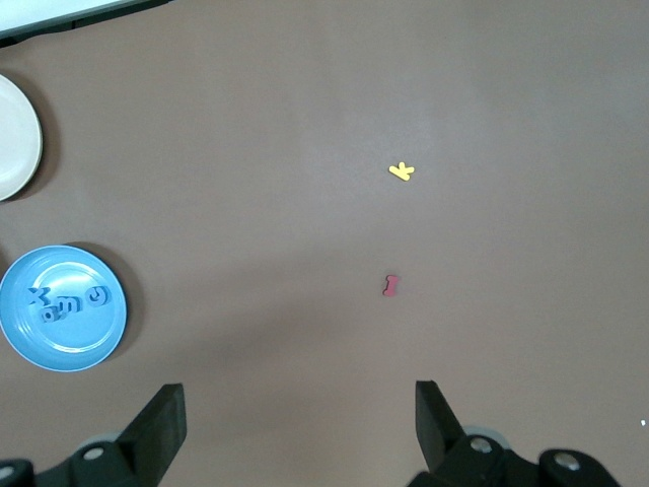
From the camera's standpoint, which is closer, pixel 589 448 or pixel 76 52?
pixel 76 52

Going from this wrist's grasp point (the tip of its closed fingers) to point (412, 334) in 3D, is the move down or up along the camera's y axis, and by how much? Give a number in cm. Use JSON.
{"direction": "down", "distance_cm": 8.1}

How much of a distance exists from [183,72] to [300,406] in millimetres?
549

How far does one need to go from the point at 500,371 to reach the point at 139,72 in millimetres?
725

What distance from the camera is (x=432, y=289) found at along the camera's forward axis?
0.611m

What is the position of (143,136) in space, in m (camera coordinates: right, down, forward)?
(-0.278, -0.165, 0.591)

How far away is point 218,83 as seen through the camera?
1.909 ft

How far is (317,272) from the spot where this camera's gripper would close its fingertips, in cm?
44.7

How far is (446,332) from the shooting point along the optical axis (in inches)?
24.34

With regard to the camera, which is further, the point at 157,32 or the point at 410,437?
the point at 410,437

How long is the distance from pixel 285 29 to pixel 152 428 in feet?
1.924

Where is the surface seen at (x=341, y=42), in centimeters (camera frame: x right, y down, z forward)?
(2.2, -29.9, 57.4)

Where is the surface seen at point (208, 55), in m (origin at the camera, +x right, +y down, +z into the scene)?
(-0.175, -0.281, 0.578)

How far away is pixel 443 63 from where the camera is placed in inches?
22.65

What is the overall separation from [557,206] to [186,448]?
0.708 metres

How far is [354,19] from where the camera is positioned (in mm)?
570

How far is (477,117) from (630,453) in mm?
597

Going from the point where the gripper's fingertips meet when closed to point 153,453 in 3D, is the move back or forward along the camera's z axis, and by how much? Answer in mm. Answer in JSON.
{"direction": "back", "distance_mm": 42}

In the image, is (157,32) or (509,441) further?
(509,441)

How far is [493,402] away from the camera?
2.066ft

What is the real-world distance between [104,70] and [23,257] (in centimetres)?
30.7

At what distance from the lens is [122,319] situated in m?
0.603

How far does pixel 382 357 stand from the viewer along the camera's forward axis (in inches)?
24.55

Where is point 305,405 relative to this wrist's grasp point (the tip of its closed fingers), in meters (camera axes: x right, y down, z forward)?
(-0.023, 0.200, 0.470)

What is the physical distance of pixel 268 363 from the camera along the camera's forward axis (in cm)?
62.7
